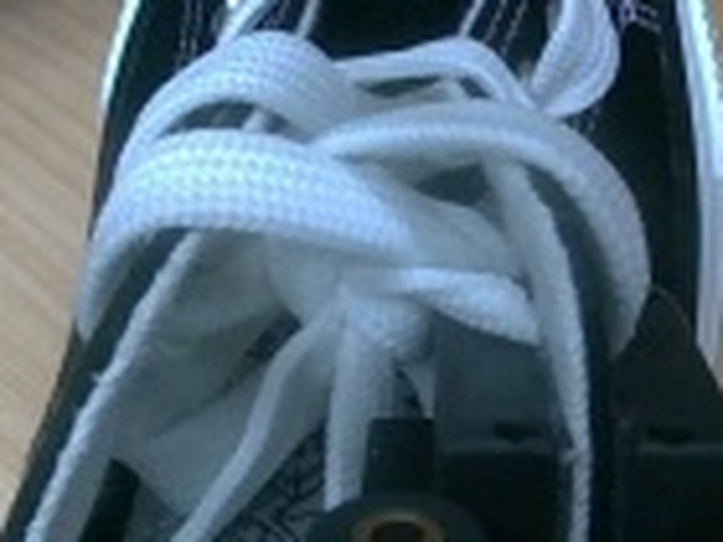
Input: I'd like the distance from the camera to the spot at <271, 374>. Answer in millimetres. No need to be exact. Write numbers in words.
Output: one hundred nine millimetres
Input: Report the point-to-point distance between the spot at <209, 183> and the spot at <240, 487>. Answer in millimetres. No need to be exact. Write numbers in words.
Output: thirty-four millimetres
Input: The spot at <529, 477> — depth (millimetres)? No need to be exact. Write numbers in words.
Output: eighty millimetres
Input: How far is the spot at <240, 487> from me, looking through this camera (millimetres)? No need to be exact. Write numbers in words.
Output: one hundred eleven millimetres
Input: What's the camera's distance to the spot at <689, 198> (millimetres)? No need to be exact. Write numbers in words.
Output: one hundred forty millimetres
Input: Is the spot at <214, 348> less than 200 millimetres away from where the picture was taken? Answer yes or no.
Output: yes
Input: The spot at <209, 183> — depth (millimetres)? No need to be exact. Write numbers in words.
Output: ninety-two millimetres
